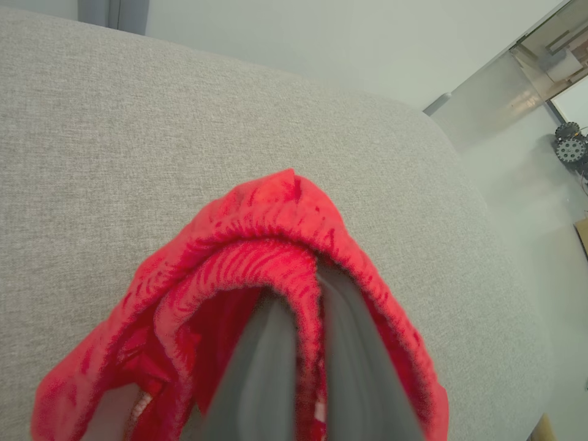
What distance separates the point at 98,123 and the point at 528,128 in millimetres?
3151

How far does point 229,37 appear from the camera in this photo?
602 mm

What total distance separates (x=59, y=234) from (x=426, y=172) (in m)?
0.404

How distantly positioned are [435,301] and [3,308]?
0.326 m

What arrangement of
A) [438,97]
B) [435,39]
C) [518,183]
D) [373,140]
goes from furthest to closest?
[518,183] > [438,97] > [435,39] > [373,140]

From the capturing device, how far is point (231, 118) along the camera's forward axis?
0.265m

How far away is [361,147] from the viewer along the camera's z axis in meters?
0.351

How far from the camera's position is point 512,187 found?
1.693 metres

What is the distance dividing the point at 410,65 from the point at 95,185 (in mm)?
883

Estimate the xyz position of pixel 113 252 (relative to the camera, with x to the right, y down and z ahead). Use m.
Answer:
(-0.103, 0.018, 0.172)

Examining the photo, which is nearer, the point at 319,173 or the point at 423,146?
the point at 319,173

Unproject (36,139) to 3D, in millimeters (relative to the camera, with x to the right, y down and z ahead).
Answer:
(-155, -49, 176)

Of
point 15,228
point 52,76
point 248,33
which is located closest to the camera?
point 15,228

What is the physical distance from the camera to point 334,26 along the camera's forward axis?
2.102ft

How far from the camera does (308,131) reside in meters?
0.312

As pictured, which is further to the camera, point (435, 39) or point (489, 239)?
point (435, 39)

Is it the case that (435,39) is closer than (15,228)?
No

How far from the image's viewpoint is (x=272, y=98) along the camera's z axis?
1.032 feet

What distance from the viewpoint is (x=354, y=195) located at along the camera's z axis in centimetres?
30.0

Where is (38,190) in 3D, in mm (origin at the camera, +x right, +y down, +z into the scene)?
(-143, -17, 165)

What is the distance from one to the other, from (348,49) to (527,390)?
2.416ft

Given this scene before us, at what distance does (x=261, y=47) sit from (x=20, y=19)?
0.501 m

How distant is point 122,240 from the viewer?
0.176 m
